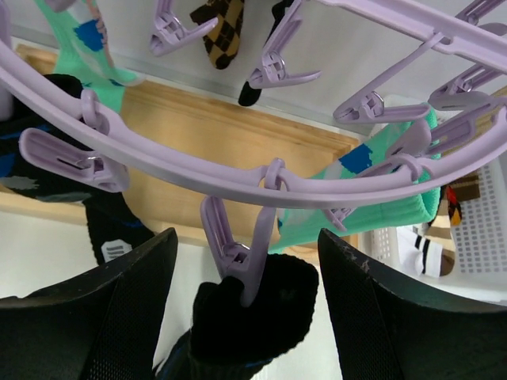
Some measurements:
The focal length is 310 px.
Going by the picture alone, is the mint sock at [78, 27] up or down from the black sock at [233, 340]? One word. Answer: Up.
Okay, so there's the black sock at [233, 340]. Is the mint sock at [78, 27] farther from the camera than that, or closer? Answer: Farther.
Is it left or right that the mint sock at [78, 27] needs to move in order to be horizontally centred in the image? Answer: Right.
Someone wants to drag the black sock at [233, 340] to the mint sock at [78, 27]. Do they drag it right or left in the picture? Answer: Left.
